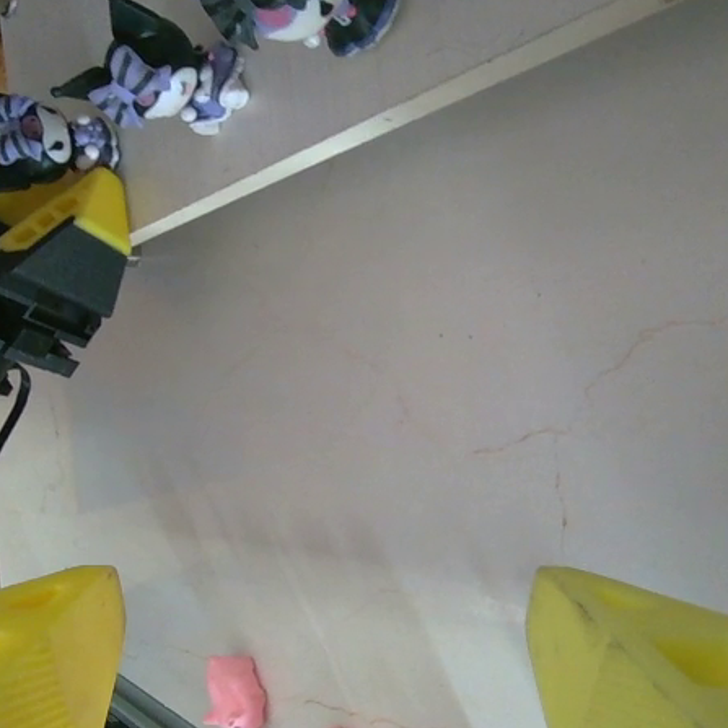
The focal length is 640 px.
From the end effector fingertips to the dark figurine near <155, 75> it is 0.195 metres.
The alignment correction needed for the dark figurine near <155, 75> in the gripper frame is 0.059 metres left and 0.064 metres up.
